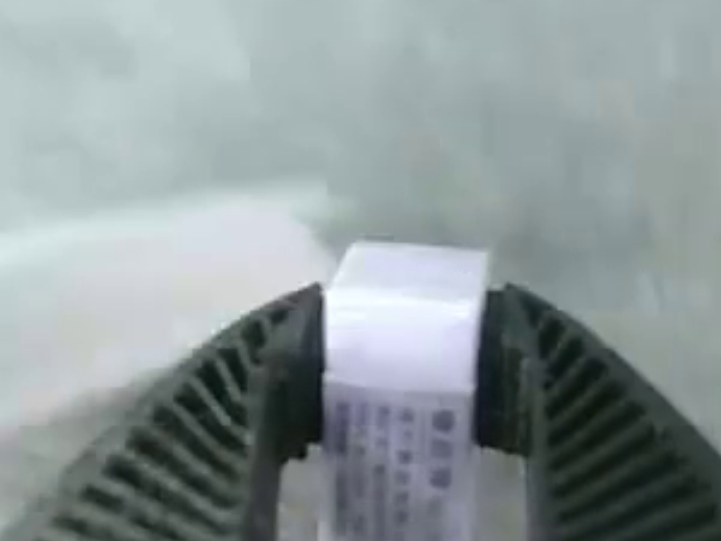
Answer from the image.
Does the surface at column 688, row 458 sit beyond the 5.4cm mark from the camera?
yes

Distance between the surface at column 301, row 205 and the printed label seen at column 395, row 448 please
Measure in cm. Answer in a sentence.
They're about 10.4cm apart.

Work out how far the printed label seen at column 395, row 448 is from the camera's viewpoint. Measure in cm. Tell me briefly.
13.4cm, roughly.

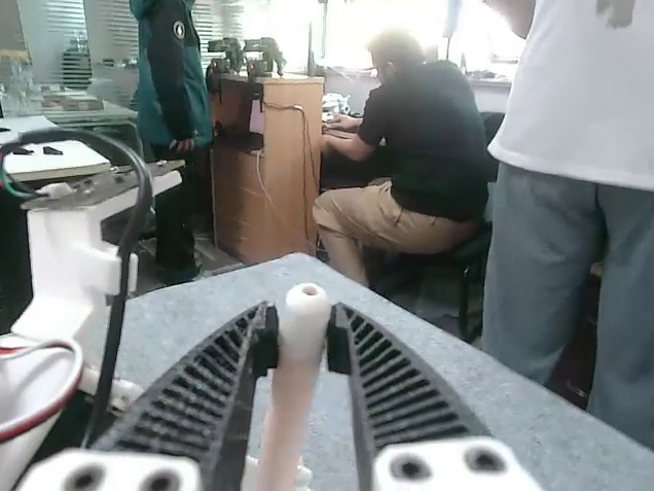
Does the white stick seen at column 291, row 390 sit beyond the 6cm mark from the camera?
yes

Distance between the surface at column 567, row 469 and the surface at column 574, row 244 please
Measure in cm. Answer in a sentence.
They're about 43.5cm apart.

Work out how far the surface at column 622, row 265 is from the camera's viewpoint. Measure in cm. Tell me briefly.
69.2cm, roughly.

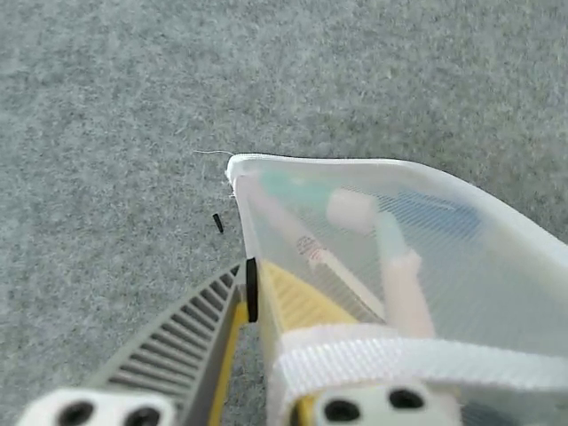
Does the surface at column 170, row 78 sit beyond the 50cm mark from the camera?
no

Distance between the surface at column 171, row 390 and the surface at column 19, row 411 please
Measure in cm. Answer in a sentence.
They're about 20.1cm apart.

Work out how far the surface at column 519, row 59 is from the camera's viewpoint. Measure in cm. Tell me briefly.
28.4cm, roughly.

